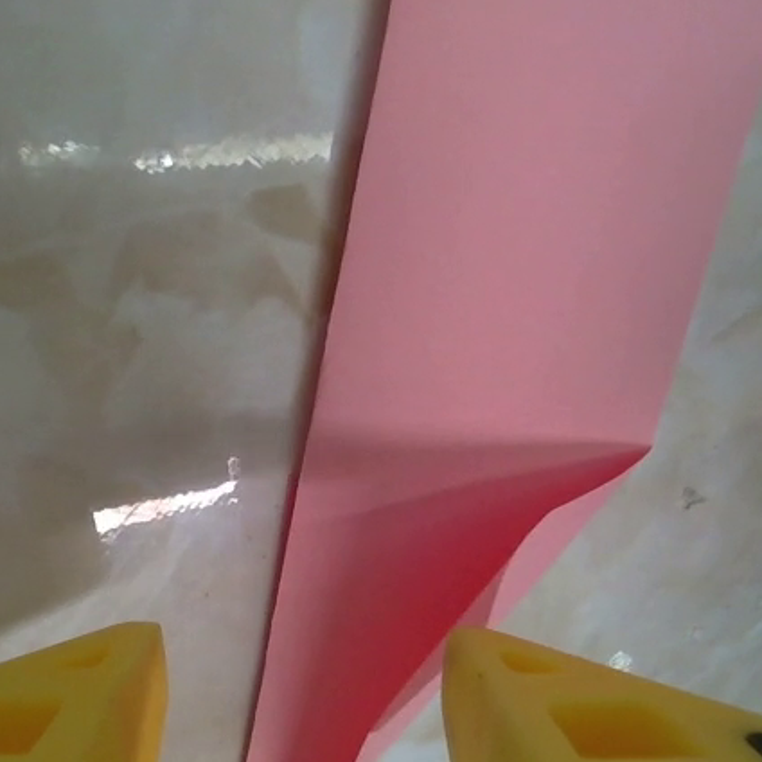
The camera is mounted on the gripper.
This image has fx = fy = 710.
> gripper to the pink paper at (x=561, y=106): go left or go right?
Right.
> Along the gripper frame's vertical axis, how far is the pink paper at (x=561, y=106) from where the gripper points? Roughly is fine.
Up 6cm.
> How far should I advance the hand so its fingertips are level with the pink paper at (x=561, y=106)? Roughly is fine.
6cm.
